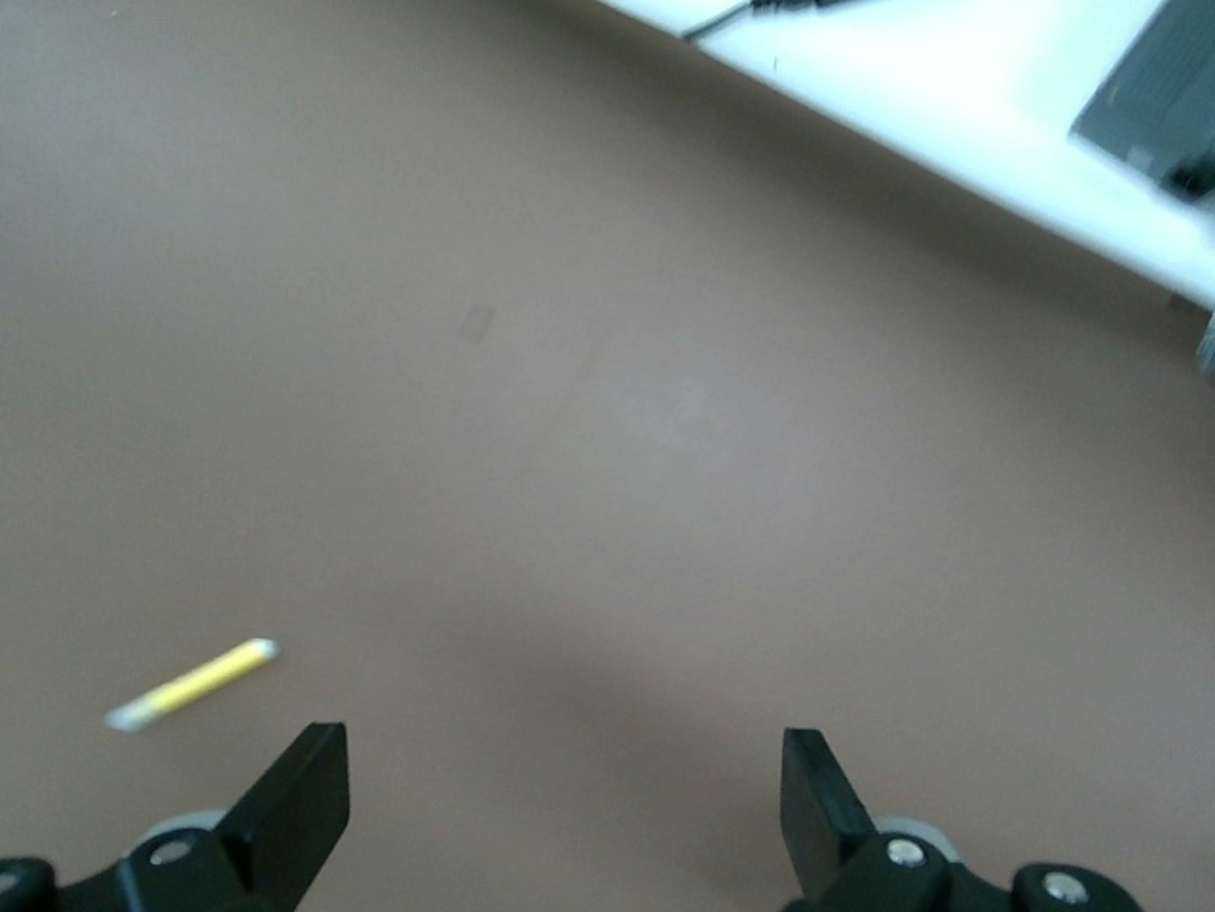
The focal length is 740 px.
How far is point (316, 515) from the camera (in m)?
0.574
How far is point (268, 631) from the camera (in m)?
0.569
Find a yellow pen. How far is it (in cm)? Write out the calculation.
Position in the image: (192, 684)
Edge pixels: (110, 728), (275, 642)
Apparent size = sqrt((275 - 110)^2 + (728 - 642)^2) = 186 px
Real size: about 15.2 cm
Distance = focal length * real size / apparent size = 740 * 15.2 / 186 = 60.5 cm
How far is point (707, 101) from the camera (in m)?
0.577
